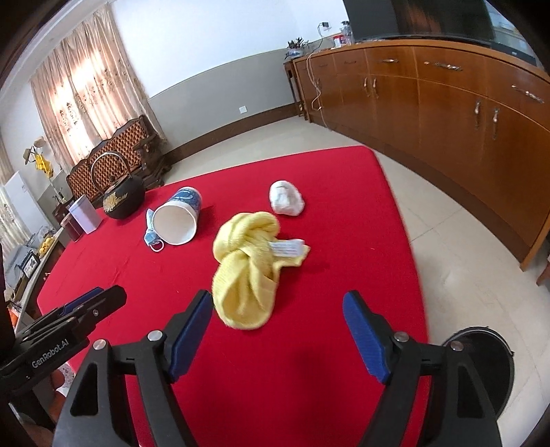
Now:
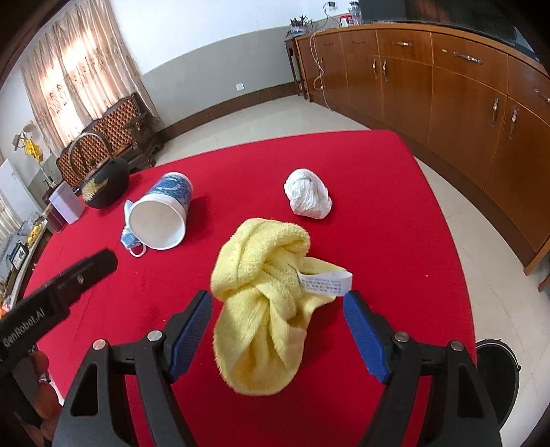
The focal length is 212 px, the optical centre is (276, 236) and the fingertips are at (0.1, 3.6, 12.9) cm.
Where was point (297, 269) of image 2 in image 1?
[269, 240]
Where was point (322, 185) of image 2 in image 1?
[296, 191]
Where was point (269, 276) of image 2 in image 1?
[249, 243]
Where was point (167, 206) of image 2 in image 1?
[184, 210]
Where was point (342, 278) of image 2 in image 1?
[296, 243]
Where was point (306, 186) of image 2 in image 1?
[282, 191]
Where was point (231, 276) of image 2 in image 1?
[225, 243]
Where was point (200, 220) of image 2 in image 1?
[207, 223]
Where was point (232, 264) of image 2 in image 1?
[226, 236]
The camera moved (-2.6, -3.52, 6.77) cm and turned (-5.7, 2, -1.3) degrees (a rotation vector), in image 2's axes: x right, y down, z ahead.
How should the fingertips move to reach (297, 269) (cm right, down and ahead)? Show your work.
Same point in image 1: (269, 240)
Lens distortion: small
Without the rotation = (269, 240) rotated by (5.7, -2, 1.3) degrees = (262, 219)
Disparity in y = 219 − 269 = -50 px
Pixels from centre = 219 − 236 = -17 px
Depth = (focal length × move down − pixels from centre × move ahead) / disparity = (212 × (-3.52) − (-17) × 6.77) / (-50) = (-746.24 − (-115.09)) / (-50) = -631.15 / (-50) = 12.6 cm
Right of the camera = (x − centre x) × depth / focal length = (297 − 276) × 12.6 / 212 = 1.2 cm
Down from the camera = (y − centre y) × depth / focal length = (269 − 236) × 12.6 / 212 = 2.0 cm
From the fingertips = (right, down, depth) − fingertips = (1.2, 2.0, 12.6) − (0.1, 3.6, 12.9) = (1.1, -1.6, -0.3) cm
Between the fingers? maybe
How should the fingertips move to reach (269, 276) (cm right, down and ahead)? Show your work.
Same point in image 1: (249, 243)
Lens distortion: small
Without the rotation = (249, 243) rotated by (5.7, -2, 1.3) degrees = (241, 221)
Disparity in y = 221 − 276 = -55 px
Pixels from centre = 221 − 236 = -15 px
Depth = (focal length × move down − pixels from centre × move ahead) / disparity = (212 × (-3.52) − (-15) × 6.77) / (-55) = (-746.24 − (-101.55)) / (-55) = -644.69 / (-55) = 11.7 cm
Right of the camera = (x − centre x) × depth / focal length = (269 − 276) × 11.7 / 212 = -0.4 cm
Down from the camera = (y − centre y) × depth / focal length = (276 − 236) × 11.7 / 212 = 2.2 cm
From the fingertips = (right, down, depth) − fingertips = (-0.4, 2.2, 11.7) − (0.1, 3.6, 12.9) = (-0.5, -1.4, -1.2) cm
Between the fingers? maybe
